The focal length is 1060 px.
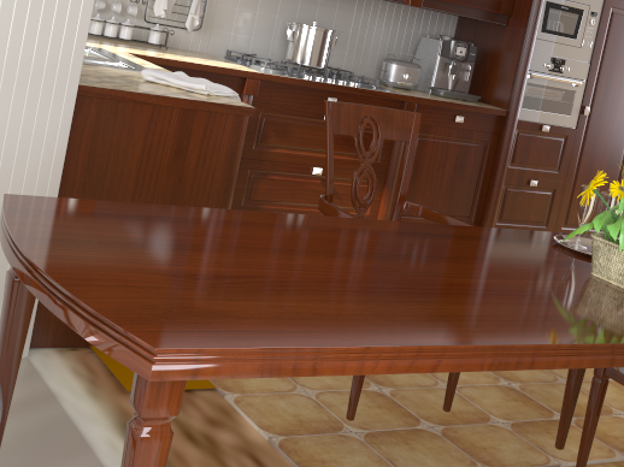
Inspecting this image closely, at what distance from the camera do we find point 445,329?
5.46ft

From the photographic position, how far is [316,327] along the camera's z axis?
155cm

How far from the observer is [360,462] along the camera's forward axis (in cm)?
300

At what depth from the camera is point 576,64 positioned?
5.82 metres

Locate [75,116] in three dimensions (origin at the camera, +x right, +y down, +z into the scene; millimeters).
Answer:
(-704, -351, 3194)

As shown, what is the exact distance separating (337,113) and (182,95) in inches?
27.4

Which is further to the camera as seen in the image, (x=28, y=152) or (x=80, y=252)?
(x=28, y=152)

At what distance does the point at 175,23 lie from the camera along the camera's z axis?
5.20m

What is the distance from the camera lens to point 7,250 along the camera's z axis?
172cm

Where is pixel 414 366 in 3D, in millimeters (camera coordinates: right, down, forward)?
(149, 189, 1567)

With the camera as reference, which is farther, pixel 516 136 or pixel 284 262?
pixel 516 136

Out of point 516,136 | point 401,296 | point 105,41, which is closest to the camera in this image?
point 401,296

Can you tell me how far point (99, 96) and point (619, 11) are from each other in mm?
3685

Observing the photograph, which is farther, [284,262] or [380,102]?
[380,102]

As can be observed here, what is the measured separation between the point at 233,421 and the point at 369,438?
0.39 m

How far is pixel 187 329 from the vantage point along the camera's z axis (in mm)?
1438

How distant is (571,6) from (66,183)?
11.3ft

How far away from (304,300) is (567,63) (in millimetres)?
4490

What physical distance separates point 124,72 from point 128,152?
51 cm

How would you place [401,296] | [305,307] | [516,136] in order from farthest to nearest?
[516,136] → [401,296] → [305,307]

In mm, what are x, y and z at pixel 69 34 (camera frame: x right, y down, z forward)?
(-688, -564, 3008)

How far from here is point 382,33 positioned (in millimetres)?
5809

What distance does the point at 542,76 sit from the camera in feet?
18.7
